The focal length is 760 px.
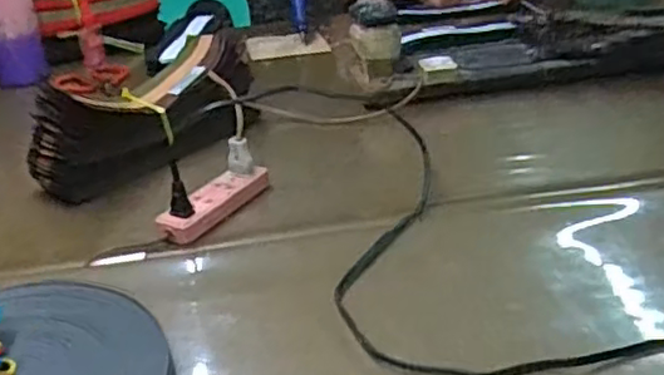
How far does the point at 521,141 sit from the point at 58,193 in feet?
1.99

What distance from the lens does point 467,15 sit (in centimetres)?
137.2

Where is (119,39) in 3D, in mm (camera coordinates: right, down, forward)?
(-381, -266, 1353)

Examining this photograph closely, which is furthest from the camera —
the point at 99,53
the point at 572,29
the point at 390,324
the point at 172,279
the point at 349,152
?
the point at 99,53

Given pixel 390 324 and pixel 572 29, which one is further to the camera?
pixel 572 29

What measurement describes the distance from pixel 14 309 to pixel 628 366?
482 mm

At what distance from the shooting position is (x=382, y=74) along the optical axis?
1070 mm

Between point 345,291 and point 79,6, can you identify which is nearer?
point 345,291

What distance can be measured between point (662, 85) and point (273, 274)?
72.1cm

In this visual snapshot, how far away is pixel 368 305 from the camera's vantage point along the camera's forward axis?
2.118 ft

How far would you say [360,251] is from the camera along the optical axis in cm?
71.1

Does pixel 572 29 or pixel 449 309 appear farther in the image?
pixel 572 29

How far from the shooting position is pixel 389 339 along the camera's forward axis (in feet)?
1.98

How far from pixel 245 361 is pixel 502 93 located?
0.67 metres

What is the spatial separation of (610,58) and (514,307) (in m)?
0.60

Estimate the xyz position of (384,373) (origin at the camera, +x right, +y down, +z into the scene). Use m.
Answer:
(0.040, 0.140, 0.573)

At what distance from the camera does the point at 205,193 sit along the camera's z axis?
2.672 feet

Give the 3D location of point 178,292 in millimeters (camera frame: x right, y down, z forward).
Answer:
(-136, 94, 669)

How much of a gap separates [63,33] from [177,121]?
20.93 inches

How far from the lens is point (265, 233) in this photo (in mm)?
766

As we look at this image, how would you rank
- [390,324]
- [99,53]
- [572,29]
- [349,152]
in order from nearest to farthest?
[390,324]
[349,152]
[572,29]
[99,53]

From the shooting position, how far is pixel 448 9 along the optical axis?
1464mm

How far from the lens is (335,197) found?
2.723ft
